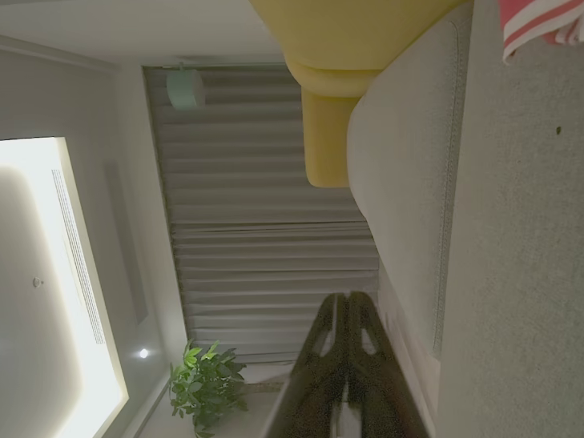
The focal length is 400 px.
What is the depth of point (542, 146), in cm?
21.4
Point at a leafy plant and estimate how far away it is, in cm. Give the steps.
Pixel: (207, 386)
Opposite edges: (170, 392), (243, 389)
Apparent size = sqrt((243 - 170)**2 + (392 - 389)**2) = 73 px
Real size ~ 62.6 cm
Distance = focal length * real size / apparent size = 400 * 62.6 / 73 = 343.0 cm
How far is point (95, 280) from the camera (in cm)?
303.3
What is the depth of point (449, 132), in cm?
53.5
